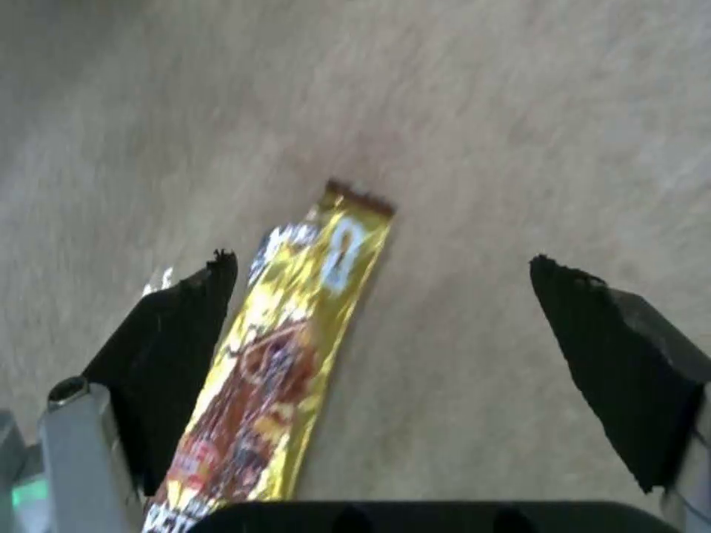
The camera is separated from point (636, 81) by 24.2 cm.
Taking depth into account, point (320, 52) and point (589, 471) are 26.5 cm apart.
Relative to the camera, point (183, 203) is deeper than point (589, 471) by 5.2 cm.
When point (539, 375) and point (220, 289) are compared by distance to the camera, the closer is point (220, 289).
